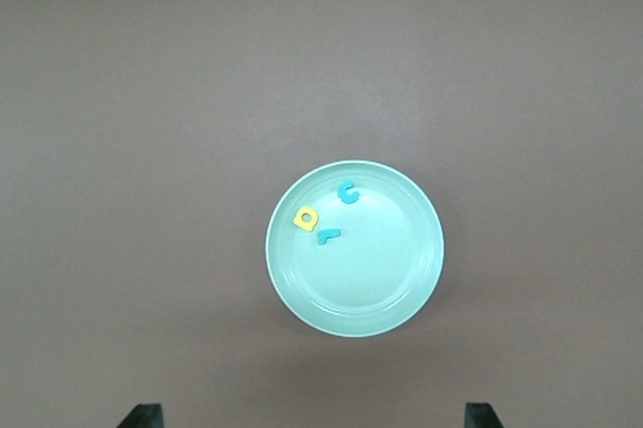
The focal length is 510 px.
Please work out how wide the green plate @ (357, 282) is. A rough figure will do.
20 cm

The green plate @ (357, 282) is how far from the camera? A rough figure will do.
59 cm

